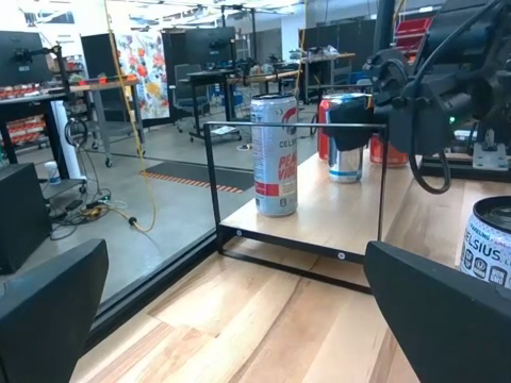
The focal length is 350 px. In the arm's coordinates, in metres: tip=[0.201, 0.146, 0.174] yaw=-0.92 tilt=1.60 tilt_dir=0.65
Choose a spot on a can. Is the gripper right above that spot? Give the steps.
Can: pixel (273, 106)
Going straight down, the gripper lands: below the picture
Offset right in the picture ≈ 0.069 m
Offset up in the picture ≈ 0.326 m
Picture right, in the arm's axes = (cos(yaw), sin(yaw)) = (cos(-0.92), sin(-0.92)) = (0.606, -0.796)
Picture up, in the arm's axes = (-sin(yaw), cos(yaw)) = (0.796, 0.606)
Move = offset right × picture right + offset up × picture up = 0.069 × (0.606, -0.796) + 0.326 × (0.796, 0.606) = (0.301, 0.143) m
Goal = tip + move = (0.201, 0.146) + (0.301, 0.143) = (0.502, 0.289) m
Distance to move = √(0.301² + 0.143²) = 0.333 m
Lined up (within 0.02 m)? 0.333 ≥ 0.02, so no
